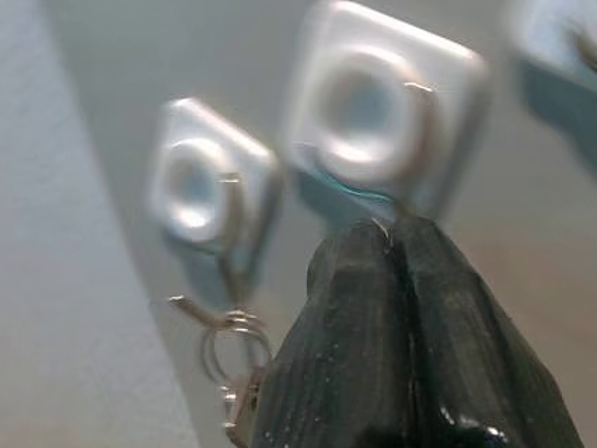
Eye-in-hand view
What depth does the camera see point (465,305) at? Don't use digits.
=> seven centimetres
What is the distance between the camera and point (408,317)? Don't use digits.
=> seven centimetres
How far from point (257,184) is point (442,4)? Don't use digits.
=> six centimetres
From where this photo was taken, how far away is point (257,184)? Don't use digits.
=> fifteen centimetres
